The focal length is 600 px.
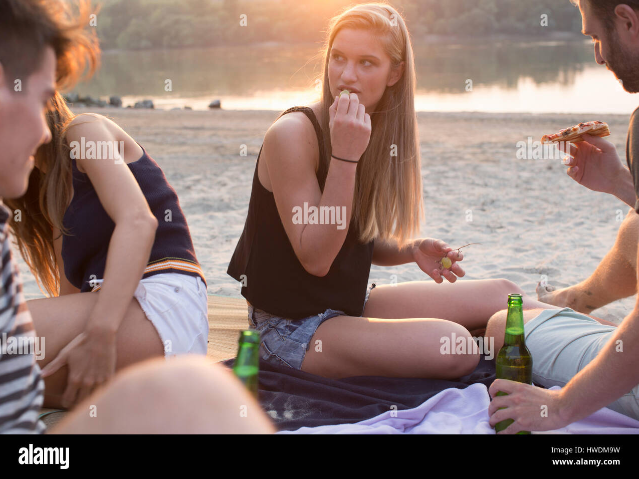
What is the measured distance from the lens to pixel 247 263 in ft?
10.4

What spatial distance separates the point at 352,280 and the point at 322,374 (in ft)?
1.68

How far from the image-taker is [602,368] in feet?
6.65

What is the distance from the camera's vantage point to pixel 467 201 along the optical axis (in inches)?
335

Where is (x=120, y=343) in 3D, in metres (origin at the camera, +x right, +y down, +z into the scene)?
(-0.81, 0.42, 2.45)

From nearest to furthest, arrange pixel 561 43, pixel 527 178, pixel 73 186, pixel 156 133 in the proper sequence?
pixel 73 186 → pixel 527 178 → pixel 156 133 → pixel 561 43

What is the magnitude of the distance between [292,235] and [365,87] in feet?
2.83

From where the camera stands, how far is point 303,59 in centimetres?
4150

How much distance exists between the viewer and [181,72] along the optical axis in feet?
125

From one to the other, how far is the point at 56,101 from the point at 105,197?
1.71 ft

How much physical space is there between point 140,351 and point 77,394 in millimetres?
282

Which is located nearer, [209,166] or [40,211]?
[40,211]

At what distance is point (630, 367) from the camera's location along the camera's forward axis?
1973mm

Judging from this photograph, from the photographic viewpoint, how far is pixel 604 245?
6.45m

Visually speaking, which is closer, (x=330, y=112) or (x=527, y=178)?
(x=330, y=112)

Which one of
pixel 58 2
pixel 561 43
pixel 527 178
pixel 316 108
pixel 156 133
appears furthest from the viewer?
pixel 561 43

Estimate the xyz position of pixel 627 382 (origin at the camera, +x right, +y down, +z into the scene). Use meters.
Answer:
(1.03, 0.48, 2.01)

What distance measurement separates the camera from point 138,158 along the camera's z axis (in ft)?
9.23

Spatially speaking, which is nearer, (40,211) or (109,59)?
(40,211)

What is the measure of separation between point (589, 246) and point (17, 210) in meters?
5.64

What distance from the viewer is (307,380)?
291 cm

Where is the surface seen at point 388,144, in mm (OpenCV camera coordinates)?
(384, -527, 3348)

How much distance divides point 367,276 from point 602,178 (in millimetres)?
1331
